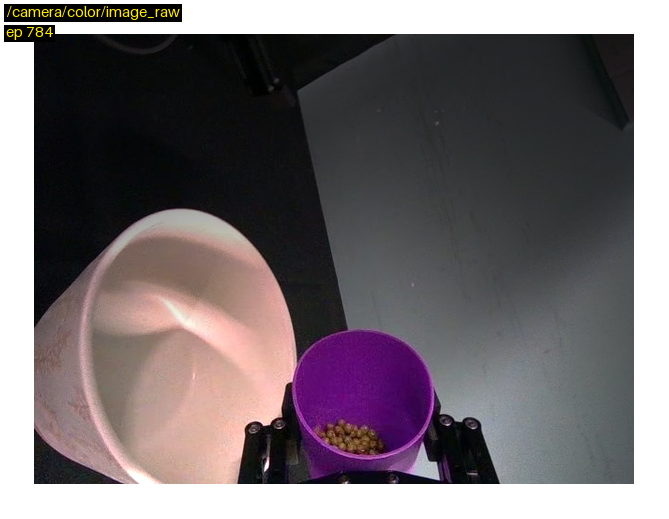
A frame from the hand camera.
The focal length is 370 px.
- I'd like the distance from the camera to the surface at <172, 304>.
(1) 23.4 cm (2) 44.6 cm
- (1)
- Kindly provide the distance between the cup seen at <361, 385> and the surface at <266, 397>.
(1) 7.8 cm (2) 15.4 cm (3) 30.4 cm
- (1)
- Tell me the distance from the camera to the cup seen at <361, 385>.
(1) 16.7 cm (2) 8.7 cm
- (1)
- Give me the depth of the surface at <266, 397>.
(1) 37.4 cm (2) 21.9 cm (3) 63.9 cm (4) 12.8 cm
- (2)
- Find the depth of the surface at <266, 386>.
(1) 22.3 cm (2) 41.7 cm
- (1)
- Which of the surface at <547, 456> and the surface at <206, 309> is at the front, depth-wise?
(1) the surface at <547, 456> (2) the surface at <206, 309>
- (2)
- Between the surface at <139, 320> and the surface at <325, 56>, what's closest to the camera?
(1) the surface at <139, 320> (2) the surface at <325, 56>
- (1)
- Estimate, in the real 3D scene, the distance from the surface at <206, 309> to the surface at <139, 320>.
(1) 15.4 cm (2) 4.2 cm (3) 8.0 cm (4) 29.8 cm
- (2)
